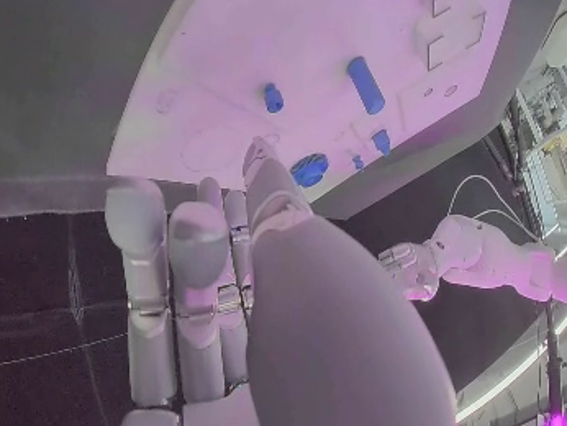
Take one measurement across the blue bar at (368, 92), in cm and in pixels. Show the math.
Real size ≈ 4.3 cm
Endpoints: (352, 59), (379, 112)
Size in pixels = sqrt((379 - 352)^2 + (112 - 59)^2) = 59 px
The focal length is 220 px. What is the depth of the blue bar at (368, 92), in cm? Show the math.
Depth = focal length * real size / size in pixels = 220 * 4.3 / 59 = 16.0 cm
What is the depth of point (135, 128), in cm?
13.6
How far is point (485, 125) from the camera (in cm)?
45.8
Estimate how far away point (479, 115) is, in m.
0.38
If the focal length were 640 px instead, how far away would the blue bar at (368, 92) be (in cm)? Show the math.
Depth = focal length * real size / size in pixels = 640 * 4.3 / 59 = 46.6 cm
